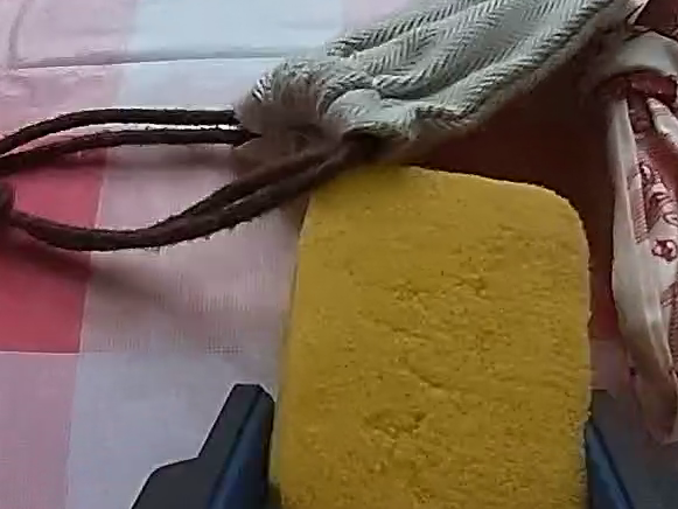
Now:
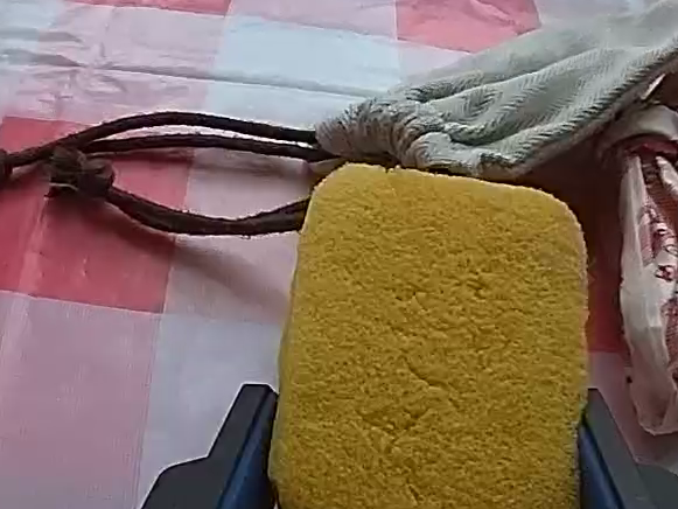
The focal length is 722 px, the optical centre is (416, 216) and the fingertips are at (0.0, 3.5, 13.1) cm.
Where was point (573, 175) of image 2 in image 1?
[546, 125]
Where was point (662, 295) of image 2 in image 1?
[662, 280]
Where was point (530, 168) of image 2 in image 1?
[483, 118]
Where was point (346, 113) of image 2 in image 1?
[259, 82]
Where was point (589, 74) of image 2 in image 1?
out of view
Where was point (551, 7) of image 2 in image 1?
out of view
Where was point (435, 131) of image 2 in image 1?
[357, 88]
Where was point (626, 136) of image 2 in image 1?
[608, 74]
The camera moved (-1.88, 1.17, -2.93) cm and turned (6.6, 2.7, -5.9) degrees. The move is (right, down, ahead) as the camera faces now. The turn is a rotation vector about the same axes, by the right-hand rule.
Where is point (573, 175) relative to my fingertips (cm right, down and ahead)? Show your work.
In image 1: (546, 125)
Lens distortion: small
Without the rotation = (546, 125) rotated by (-6.6, -2.7, 5.9) degrees = (515, 221)
Parallax in x = 515 - 573 = -58 px
Pixels from centre = 515 - 416 = 99 px
Depth = (focal length × move right - pixels from centre × move ahead) / parallax = (722 × (-1.88) - 99 × (-2.93)) / (-58) = (-1357.36 - (-290.07)) / (-58) = -1067.29 / (-58) = 18.4 cm
Right of the camera = (x - centre x) × depth / focal length = (573 - 416) × 18.4 / 722 = 4.0 cm
Down from the camera = (y - centre y) × depth / focal length = (175 - 216) × 18.4 / 722 = -1.0 cm
Offset = (right, down, depth) - fingertips = (4.0, -1.0, 18.4) - (0.0, 3.5, 13.1) = (4.0, -4.5, 5.3) cm
Between the fingers? no
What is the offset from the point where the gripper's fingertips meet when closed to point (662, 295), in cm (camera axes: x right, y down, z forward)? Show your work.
In image 1: (662, 280)
Lens distortion: small
Without the rotation = (662, 280) rotated by (-6.6, -2.7, 5.9) degrees = (617, 387)
Parallax in y = 387 - 295 = 92 px
Pixels from centre = 387 - 216 = 171 px
Depth = (focal length × move down - pixels from centre × move ahead) / parallax = (722 × 1.17 - 171 × (-2.93)) / 92 = (844.74 - (-501.03)) / 92 = 1345.77 / 92 = 14.6 cm
Right of the camera ≈ 5.2 cm
Down from the camera ≈ 1.7 cm
Offset = (right, down, depth) - fingertips = (5.2, 1.7, 14.6) - (0.0, 3.5, 13.1) = (5.2, -1.8, 1.5) cm
Between the fingers? no
